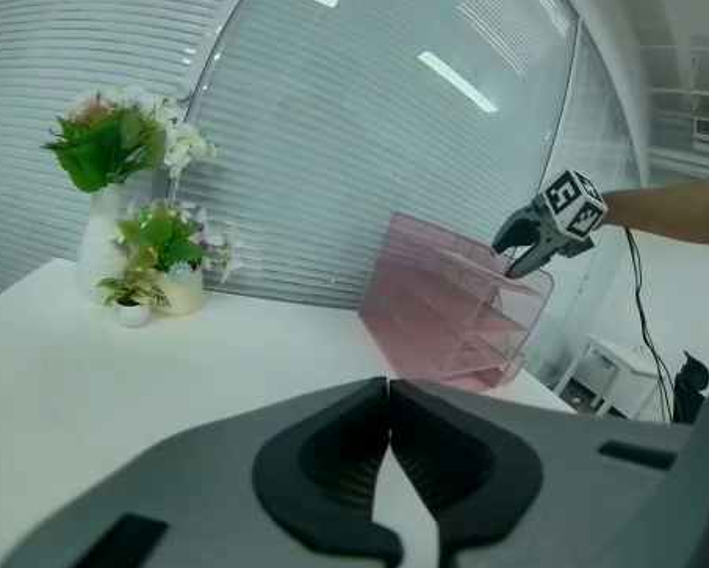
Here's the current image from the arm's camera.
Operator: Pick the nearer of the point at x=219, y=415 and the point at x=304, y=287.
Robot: the point at x=219, y=415
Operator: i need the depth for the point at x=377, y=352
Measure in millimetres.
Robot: ~489 mm
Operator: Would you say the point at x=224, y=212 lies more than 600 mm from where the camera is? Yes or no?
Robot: no
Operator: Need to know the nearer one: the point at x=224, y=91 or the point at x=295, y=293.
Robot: the point at x=224, y=91
